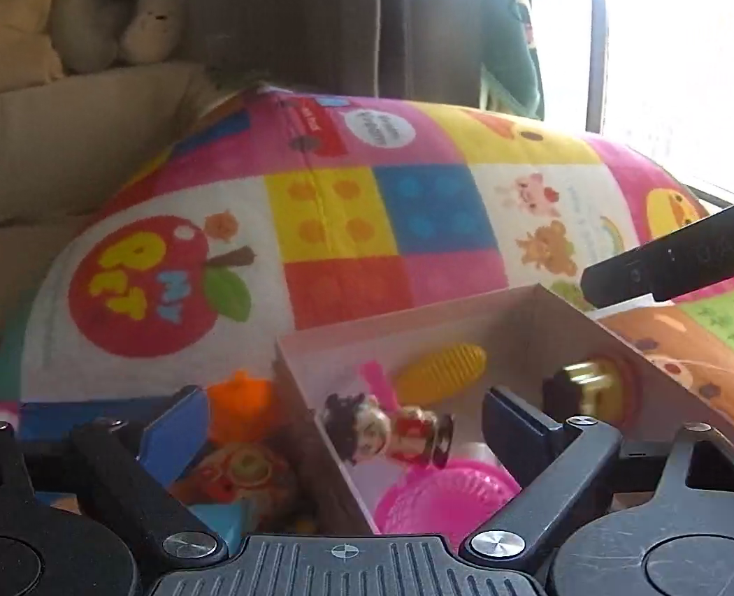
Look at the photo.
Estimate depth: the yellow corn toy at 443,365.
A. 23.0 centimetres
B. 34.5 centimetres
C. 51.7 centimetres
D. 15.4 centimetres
B
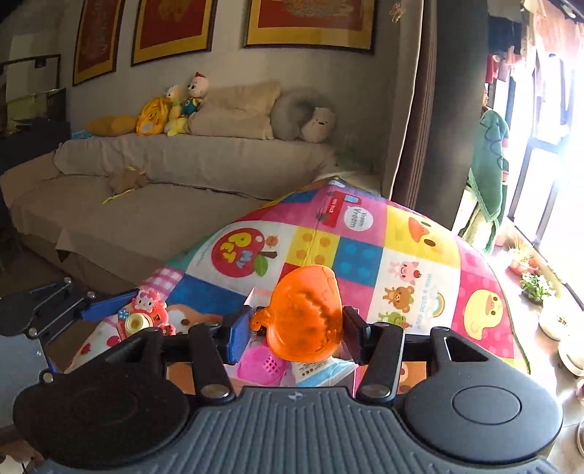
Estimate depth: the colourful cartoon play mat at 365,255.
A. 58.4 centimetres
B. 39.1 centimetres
A
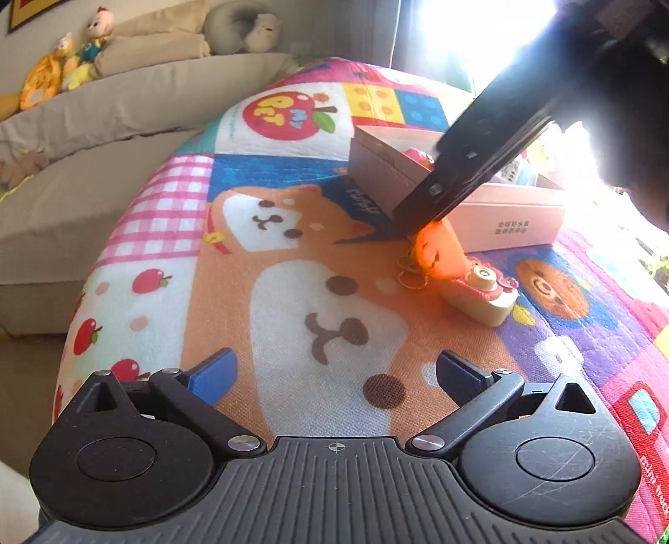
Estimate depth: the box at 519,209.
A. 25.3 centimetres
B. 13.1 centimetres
A
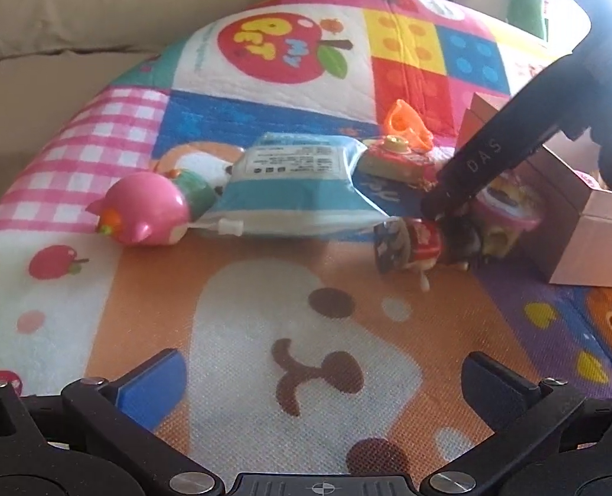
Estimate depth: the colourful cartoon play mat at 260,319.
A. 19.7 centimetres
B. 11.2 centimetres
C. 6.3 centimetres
A
